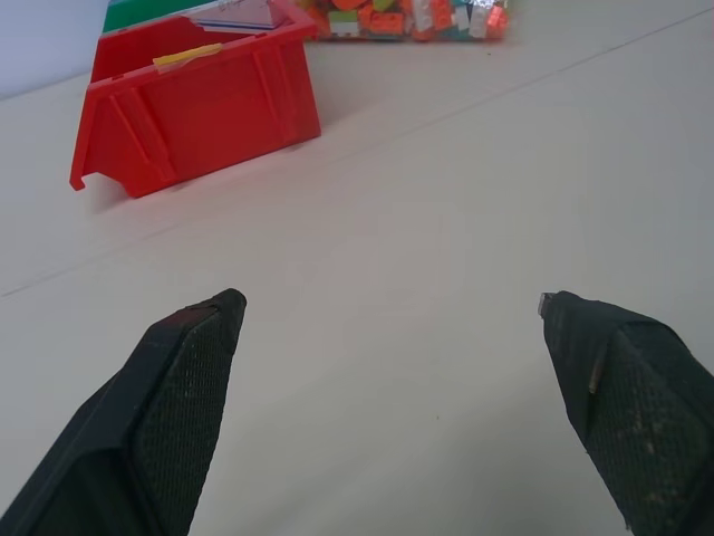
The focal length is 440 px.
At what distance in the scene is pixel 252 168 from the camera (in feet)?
1.08

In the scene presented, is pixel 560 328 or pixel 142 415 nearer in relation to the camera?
pixel 142 415

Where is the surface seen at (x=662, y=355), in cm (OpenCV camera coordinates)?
(4.6, 1.3, 6.5)

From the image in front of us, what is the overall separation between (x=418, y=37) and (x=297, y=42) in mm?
205

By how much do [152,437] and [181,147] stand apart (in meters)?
0.29

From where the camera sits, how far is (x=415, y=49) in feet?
1.45

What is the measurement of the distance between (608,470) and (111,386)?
0.265 ft

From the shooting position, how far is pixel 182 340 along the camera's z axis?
0.07 meters

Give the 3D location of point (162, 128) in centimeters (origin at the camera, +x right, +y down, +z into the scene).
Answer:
(-13.3, -9.7, 30.0)

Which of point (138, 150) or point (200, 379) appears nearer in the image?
point (200, 379)

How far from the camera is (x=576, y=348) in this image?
0.08 m

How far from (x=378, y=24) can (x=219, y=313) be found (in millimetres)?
446

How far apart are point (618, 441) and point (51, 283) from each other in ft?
1.00

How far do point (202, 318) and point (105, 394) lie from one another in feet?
0.07

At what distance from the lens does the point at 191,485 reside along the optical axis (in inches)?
2.79

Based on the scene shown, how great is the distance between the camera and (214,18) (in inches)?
14.34

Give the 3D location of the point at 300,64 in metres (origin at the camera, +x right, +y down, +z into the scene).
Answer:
(-0.038, -0.140, 0.298)

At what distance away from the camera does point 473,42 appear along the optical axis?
0.43 meters

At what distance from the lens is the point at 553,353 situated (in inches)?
3.64

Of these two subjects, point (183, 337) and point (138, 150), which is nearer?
point (183, 337)

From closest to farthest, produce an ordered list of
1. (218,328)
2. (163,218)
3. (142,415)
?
(142,415), (218,328), (163,218)

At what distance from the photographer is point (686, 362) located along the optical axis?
0.06 meters

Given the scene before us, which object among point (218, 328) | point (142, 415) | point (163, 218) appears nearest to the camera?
point (142, 415)
